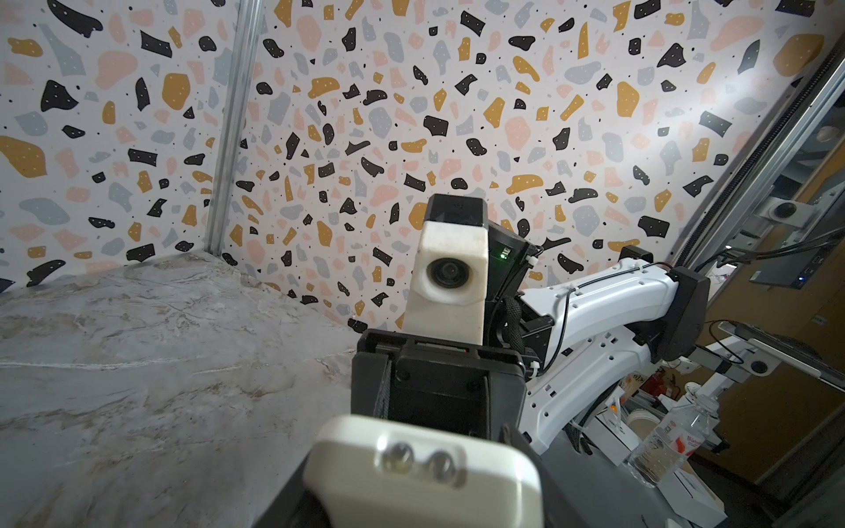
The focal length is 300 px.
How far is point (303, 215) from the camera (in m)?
0.753
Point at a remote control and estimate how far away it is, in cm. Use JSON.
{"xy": [425, 475], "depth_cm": 5.8}
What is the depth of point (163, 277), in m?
0.605
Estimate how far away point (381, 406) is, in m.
0.155
